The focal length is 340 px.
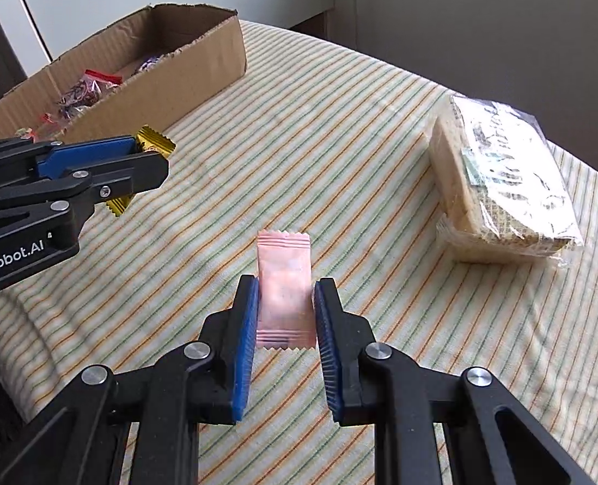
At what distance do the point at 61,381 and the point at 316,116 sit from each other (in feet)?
0.853

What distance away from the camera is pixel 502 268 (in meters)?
0.174

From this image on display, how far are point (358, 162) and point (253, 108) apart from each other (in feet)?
0.338

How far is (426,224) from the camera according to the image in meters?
0.194

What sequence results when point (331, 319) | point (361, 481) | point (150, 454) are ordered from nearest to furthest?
1. point (150, 454)
2. point (331, 319)
3. point (361, 481)

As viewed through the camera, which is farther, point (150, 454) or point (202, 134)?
point (202, 134)

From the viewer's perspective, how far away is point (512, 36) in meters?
0.427

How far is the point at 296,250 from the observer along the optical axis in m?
0.131

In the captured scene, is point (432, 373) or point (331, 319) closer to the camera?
point (432, 373)

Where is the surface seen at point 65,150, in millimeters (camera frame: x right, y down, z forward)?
(-116, -42, 133)

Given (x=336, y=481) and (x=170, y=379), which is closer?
(x=170, y=379)

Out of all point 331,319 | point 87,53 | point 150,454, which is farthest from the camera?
point 87,53

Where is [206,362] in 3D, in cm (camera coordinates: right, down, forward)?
(-2.2, 3.0, 7.7)

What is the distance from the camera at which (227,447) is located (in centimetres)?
13.5

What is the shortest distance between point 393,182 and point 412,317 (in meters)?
0.091

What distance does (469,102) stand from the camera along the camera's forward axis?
0.187 meters

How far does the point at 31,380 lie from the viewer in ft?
0.482

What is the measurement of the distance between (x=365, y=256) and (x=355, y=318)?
0.091m

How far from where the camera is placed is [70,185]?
0.103 meters

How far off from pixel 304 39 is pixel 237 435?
36.2 centimetres

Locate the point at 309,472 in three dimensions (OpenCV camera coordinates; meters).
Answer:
(0.006, 0.107, 0.128)

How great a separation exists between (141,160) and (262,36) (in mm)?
274

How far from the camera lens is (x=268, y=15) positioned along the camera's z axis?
0.541 m
